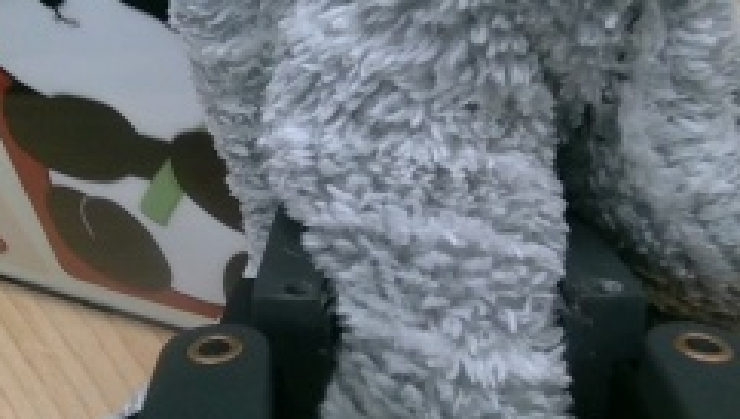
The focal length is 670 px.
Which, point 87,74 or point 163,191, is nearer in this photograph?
point 87,74

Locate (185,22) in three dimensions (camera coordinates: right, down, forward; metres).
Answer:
(-0.024, -0.024, 0.085)

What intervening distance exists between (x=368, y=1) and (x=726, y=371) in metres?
0.055

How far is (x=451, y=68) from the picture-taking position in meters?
0.076

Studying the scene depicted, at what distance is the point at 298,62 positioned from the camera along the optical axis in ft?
0.260

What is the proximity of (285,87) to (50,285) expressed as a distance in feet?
0.593

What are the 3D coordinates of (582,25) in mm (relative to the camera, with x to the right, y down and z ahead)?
(24, -21, 76)

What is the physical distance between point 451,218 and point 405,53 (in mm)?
20

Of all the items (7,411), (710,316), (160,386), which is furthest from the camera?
(7,411)

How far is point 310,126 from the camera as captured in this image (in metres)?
0.079

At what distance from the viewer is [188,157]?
154 mm

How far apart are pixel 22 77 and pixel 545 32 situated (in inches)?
4.98

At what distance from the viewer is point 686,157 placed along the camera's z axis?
82mm

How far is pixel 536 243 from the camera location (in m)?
0.078

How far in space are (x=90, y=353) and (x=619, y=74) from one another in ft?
0.646

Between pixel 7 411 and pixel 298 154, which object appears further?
pixel 7 411

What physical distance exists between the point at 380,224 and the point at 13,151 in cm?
13.7

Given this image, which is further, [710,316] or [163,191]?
[163,191]

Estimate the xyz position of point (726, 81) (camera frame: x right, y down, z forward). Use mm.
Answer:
(43, -16, 80)

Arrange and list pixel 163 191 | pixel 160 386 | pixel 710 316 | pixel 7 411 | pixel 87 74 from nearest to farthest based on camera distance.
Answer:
pixel 160 386
pixel 710 316
pixel 87 74
pixel 163 191
pixel 7 411

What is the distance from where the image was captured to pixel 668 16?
0.255 ft

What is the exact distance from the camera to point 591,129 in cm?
8.5

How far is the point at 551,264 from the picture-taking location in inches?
3.09
